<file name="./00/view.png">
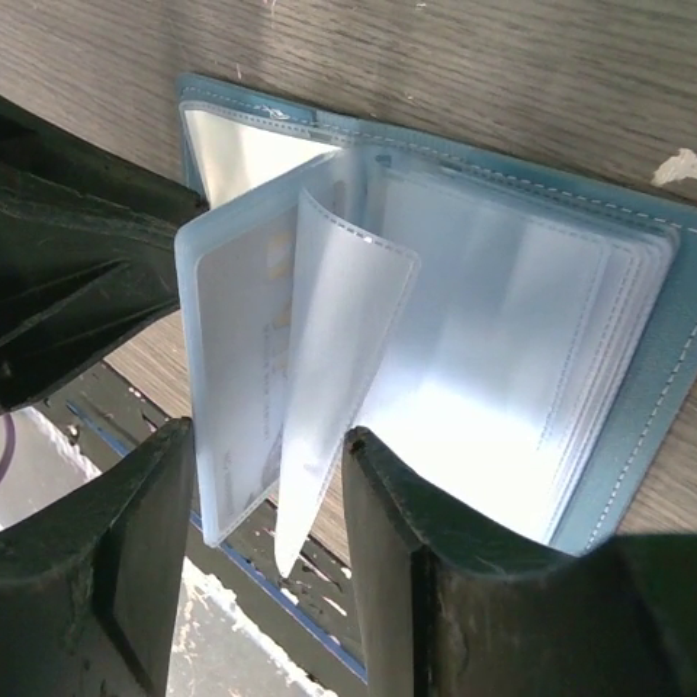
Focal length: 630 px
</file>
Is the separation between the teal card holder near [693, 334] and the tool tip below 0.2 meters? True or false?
true

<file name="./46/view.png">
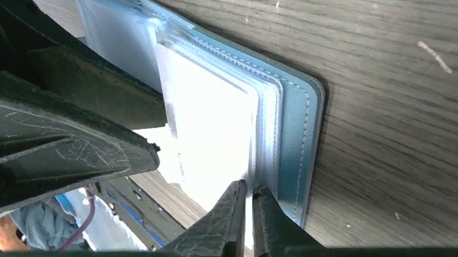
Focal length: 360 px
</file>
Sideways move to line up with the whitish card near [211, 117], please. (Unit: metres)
Something like 0.015 meters to the left.

